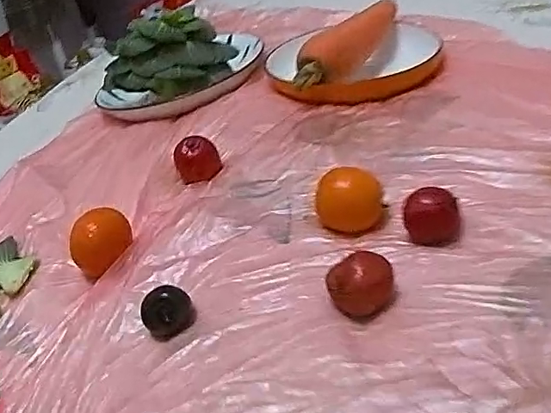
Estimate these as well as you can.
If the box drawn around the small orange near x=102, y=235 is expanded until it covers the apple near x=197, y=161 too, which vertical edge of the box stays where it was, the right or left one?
Left
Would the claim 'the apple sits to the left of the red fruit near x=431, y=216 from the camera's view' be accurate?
Yes
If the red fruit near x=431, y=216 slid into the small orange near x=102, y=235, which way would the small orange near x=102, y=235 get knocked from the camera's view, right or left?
Left
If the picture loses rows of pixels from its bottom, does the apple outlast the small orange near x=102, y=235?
Yes
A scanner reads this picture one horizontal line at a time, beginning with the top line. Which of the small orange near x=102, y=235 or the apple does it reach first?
The apple
